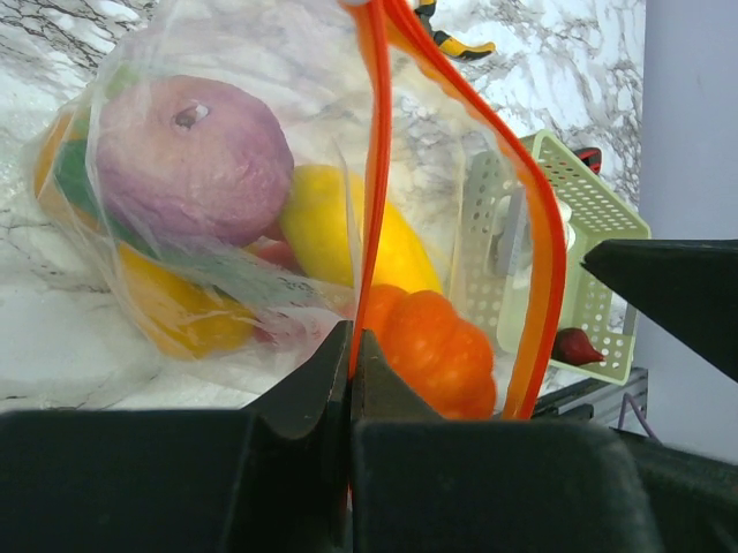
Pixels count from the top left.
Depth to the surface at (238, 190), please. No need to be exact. 182 mm.
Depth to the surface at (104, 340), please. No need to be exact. 270 mm.
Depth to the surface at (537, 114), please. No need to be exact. 555 mm.
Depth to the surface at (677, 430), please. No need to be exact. 779 mm.
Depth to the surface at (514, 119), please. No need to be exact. 524 mm.
